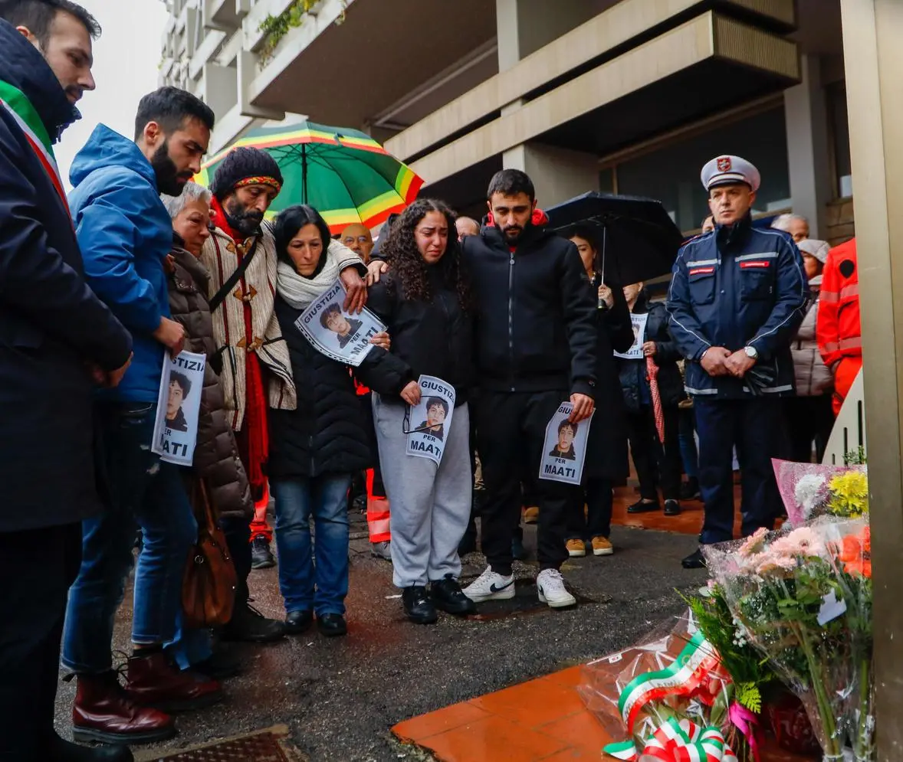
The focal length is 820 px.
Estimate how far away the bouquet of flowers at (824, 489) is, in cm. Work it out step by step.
Opposite edges: (779, 492), (867, 492)
True size ≈ 25.5 cm
Size in the image = 867 - 779 = 88 px
Depth = focal length · true size / size in the image = 820 · 25.5 / 88 = 237.6 cm
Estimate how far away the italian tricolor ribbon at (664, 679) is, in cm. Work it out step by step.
Opposite edges: (621, 718), (714, 648)
True size ≈ 31.2 cm
Size in the image = √((714 - 621)² + (718 - 648)²) = 116 px
Depth = focal length · true size / size in the image = 820 · 31.2 / 116 = 220.6 cm
